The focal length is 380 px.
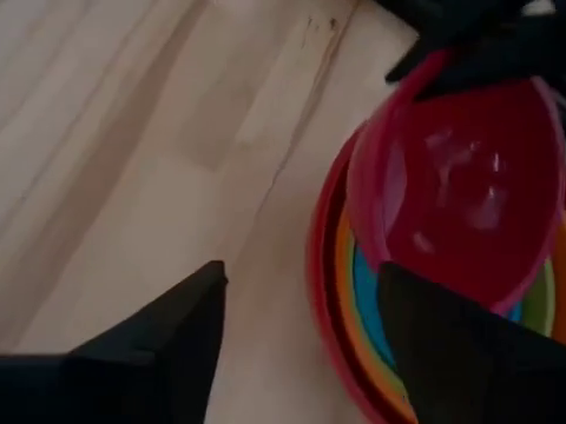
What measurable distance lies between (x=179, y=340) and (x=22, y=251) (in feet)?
0.849

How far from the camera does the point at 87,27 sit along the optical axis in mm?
315

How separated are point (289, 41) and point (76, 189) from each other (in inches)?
9.70

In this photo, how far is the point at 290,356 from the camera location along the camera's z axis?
0.315 m

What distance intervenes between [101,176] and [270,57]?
0.195 m

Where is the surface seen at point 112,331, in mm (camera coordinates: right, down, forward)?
(-30, 21, 65)

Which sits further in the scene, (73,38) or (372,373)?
(73,38)

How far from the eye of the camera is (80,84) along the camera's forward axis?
0.994 feet

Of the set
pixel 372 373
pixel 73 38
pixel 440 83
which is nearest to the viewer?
pixel 440 83

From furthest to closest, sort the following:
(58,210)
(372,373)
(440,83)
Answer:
(58,210), (372,373), (440,83)

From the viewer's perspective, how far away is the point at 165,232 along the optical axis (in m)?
0.301

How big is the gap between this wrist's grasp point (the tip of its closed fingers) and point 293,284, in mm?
224

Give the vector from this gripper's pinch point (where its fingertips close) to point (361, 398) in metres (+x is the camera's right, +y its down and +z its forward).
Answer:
(0.035, 0.082, 0.099)

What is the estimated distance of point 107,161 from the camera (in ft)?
0.975

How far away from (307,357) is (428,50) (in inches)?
10.10

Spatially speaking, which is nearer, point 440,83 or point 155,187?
point 440,83

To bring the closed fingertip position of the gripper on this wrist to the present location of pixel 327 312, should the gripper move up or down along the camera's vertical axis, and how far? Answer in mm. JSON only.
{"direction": "down", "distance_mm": 36}

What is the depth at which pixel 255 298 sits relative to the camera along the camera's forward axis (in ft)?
1.034

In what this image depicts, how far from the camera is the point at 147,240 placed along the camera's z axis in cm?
29.5

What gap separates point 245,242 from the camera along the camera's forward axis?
1.060 feet

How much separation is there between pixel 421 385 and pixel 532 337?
0.088 feet

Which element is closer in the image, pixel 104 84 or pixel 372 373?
pixel 372 373

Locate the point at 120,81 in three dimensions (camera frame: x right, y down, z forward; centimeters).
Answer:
(-13.5, -10.8, 31.5)

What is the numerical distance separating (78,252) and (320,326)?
0.607 ft

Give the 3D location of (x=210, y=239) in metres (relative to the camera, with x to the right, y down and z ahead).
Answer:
(-0.060, 0.023, 0.313)

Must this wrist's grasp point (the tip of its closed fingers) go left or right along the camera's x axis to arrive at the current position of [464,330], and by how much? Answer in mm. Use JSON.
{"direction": "right", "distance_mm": 25}

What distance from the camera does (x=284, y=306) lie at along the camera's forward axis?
32.2 centimetres
